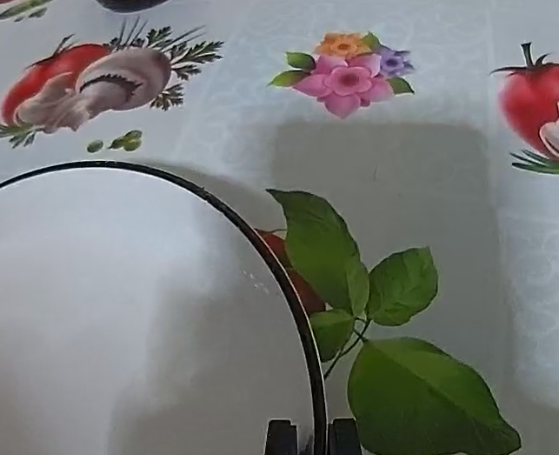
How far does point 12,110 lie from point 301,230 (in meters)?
0.178

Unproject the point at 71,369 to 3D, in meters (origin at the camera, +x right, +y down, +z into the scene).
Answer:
(-0.067, 0.044, 0.159)

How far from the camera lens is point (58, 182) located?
17.8 centimetres

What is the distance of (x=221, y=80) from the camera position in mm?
234

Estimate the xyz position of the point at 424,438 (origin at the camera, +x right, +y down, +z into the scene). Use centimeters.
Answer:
(4.0, 5.7, 13.5)

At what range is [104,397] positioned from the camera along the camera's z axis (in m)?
0.152

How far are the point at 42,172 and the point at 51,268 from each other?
1.35 inches

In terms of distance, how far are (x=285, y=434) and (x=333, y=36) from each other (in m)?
0.191

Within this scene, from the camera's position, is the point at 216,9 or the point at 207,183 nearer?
the point at 207,183

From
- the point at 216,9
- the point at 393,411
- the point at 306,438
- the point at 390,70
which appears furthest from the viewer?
the point at 216,9

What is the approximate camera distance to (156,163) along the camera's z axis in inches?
8.25

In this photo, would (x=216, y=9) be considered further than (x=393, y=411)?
Yes

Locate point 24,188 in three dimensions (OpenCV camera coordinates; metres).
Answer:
(-0.092, -0.016, 0.178)

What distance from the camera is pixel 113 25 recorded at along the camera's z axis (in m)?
0.284

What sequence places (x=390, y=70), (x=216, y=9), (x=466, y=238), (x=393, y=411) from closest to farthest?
1. (x=393, y=411)
2. (x=466, y=238)
3. (x=390, y=70)
4. (x=216, y=9)

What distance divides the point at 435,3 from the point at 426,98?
0.078 meters

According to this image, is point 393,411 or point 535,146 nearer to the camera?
point 393,411

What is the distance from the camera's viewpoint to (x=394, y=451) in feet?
0.442

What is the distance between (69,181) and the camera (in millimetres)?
178

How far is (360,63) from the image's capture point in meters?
0.228

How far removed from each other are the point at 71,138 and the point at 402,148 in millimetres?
144

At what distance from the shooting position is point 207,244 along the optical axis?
0.537 ft

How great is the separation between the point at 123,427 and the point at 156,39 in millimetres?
198
